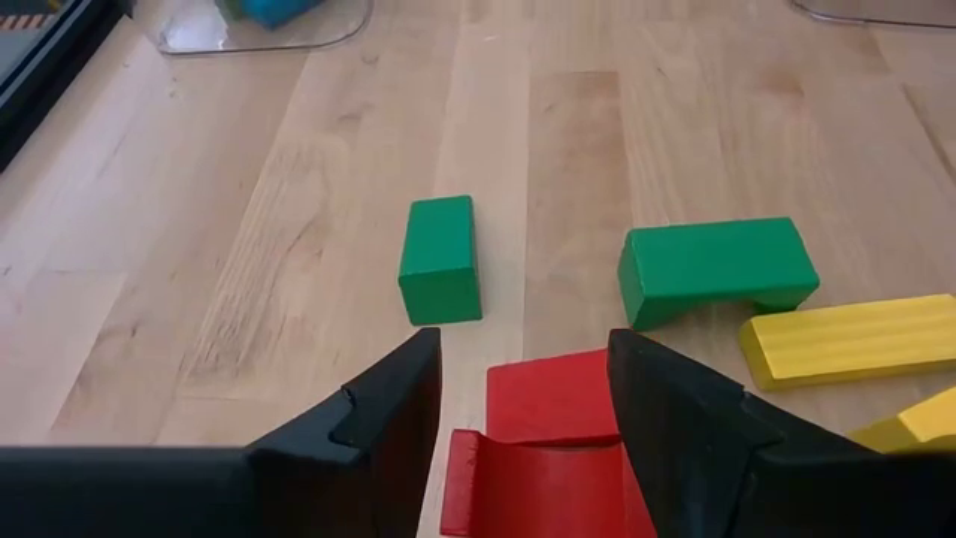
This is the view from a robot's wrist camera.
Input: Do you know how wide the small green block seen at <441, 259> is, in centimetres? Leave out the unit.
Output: 2.9
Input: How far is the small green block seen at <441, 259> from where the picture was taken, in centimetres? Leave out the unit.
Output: 18.9
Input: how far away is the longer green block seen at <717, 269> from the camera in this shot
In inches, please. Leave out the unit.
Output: 6.7
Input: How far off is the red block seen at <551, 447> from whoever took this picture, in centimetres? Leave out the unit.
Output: 16.3
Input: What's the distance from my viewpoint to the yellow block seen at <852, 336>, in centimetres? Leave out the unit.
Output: 16.7
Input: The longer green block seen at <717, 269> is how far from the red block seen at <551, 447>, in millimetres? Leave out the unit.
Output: 85
